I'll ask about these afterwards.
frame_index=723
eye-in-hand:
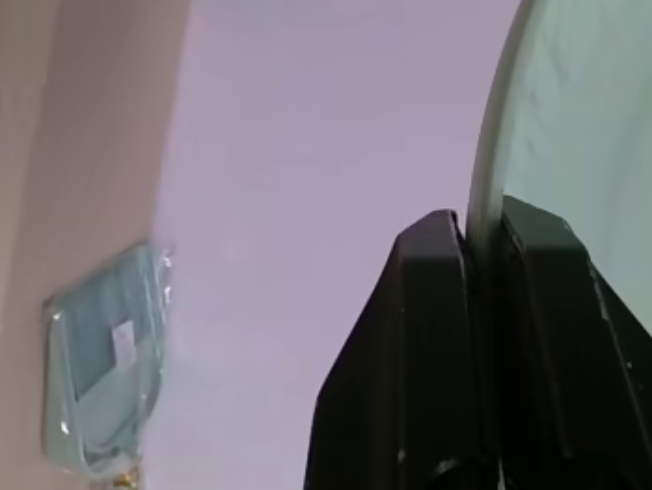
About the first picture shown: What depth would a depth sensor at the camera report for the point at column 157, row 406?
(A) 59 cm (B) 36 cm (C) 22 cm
A
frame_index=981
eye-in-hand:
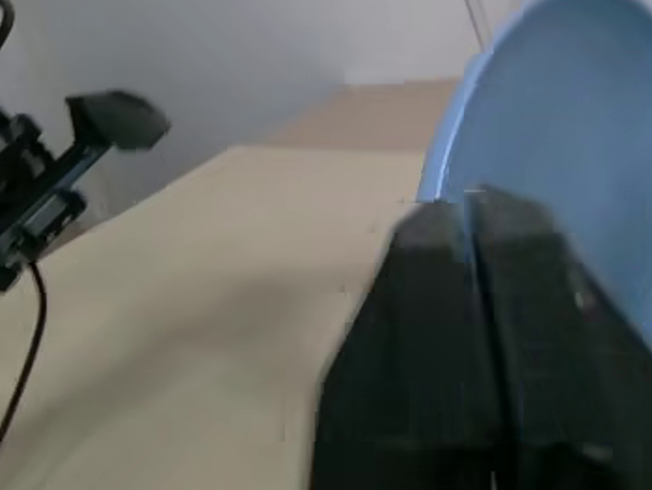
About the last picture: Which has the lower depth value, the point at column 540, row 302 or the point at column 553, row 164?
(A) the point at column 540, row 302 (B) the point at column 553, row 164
A
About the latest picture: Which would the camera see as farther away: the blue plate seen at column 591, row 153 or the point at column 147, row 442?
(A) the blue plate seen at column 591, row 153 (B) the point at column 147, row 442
B
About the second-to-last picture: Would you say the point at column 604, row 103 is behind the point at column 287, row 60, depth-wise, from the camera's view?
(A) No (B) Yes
A
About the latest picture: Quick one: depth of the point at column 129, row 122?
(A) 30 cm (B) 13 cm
A
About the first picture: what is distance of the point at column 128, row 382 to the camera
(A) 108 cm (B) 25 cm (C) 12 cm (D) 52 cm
D
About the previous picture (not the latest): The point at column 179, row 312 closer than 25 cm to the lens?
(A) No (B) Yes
A
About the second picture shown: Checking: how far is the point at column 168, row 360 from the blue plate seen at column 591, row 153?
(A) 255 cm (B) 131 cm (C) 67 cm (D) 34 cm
D
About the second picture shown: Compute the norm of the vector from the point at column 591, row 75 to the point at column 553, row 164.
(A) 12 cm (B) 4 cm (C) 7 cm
B
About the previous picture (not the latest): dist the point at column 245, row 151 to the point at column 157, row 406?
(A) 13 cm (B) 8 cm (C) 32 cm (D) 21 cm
D
